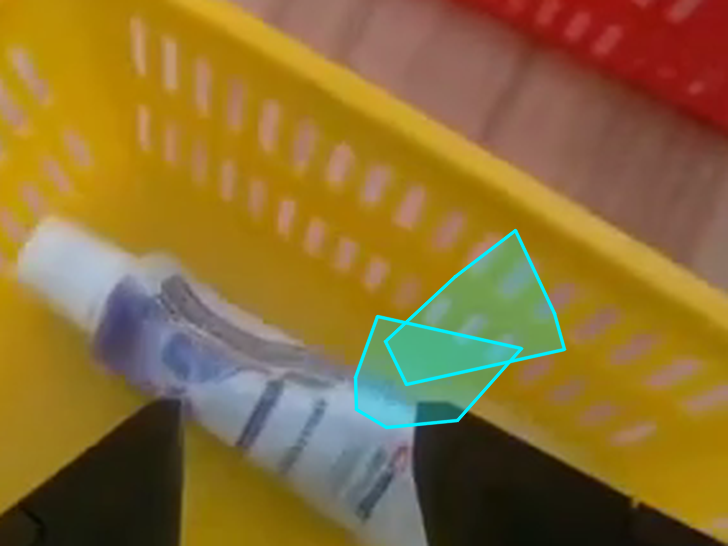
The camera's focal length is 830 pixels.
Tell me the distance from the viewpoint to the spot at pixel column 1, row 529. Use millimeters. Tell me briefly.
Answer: It's roughly 66 mm from the lens.
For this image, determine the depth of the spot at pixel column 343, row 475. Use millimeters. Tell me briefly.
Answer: Close to 145 mm.
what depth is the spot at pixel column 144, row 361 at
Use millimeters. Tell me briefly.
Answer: Roughly 141 mm.
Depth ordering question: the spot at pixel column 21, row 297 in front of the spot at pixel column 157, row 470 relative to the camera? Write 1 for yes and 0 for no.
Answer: 0
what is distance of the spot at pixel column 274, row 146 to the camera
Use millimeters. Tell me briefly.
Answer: It's roughly 142 mm from the lens.
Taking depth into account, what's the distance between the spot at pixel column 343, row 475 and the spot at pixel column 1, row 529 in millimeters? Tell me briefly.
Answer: ~84 mm
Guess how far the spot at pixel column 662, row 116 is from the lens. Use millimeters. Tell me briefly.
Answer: The camera is 198 mm from the spot at pixel column 662, row 116.
